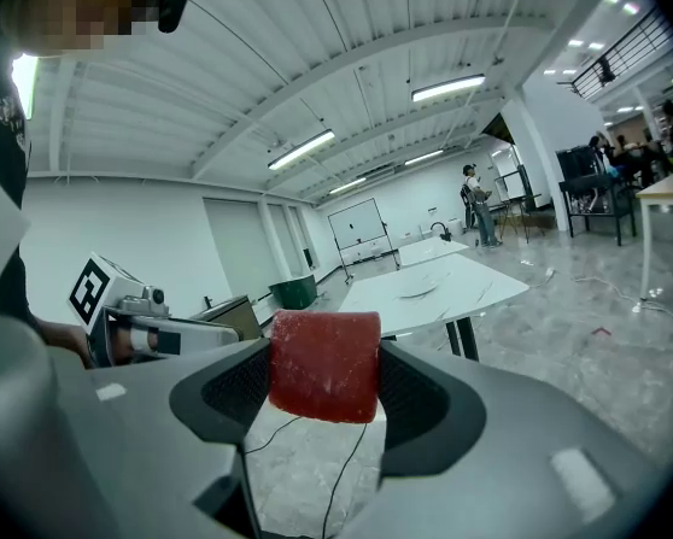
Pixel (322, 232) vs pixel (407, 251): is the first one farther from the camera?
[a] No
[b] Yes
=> b
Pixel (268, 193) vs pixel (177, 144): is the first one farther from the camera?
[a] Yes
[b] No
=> a
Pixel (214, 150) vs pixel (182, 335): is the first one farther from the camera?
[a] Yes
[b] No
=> a
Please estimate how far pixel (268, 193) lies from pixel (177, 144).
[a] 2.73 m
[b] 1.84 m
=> a
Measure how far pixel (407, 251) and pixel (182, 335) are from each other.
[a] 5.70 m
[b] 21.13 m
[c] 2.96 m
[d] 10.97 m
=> c
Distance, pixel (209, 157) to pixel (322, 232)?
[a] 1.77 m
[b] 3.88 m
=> b
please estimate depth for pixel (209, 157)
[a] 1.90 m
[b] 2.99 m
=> a
